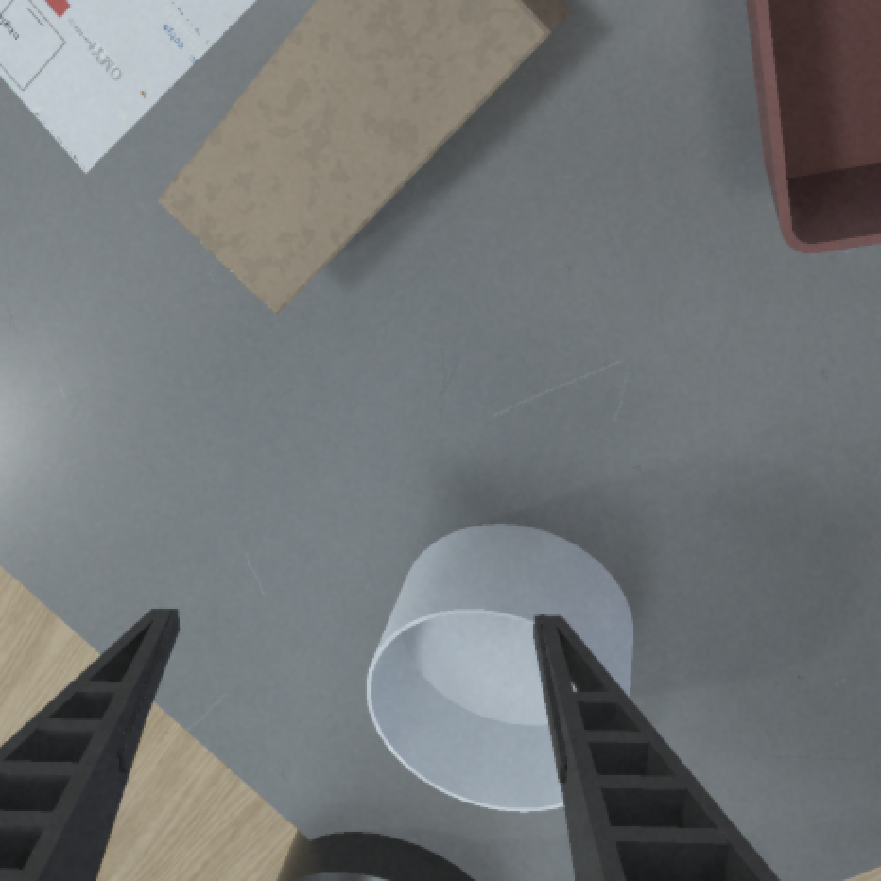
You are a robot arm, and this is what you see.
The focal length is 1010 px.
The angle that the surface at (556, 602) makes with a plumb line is 0 degrees.
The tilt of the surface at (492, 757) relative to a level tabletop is 90 degrees.
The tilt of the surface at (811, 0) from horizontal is 0 degrees.
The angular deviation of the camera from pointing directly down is 32 degrees.
